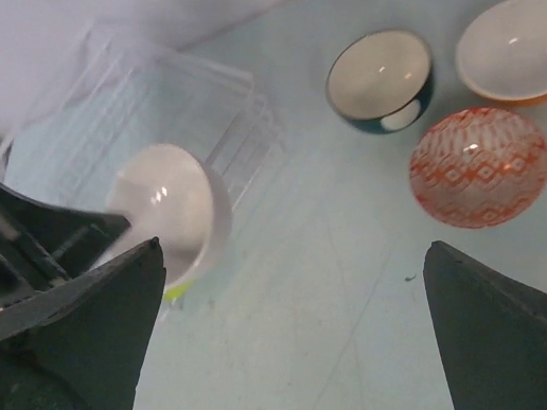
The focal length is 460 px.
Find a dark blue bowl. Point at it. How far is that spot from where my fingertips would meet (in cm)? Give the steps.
Where the fingertips would meet: pixel (292, 252), depth ≈ 14.9 cm
Dark blue bowl: pixel (378, 86), depth ≈ 52.7 cm
Forward = object depth - fingertip depth = 52.7 - 14.9 = 37.8 cm
Right of the fingertips ≈ 9.6 cm
Down from the fingertips ≈ -14.9 cm
Straight-line distance = √(forward² + right² + down²) = √(37.8² + 9.6² + (-14.9)²) = 41.7 cm
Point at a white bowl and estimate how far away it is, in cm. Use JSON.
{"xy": [526, 46], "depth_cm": 45.2}
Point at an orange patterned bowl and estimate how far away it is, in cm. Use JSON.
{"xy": [479, 163], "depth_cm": 44.4}
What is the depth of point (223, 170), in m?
0.62
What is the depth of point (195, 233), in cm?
34.7
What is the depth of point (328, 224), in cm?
51.2
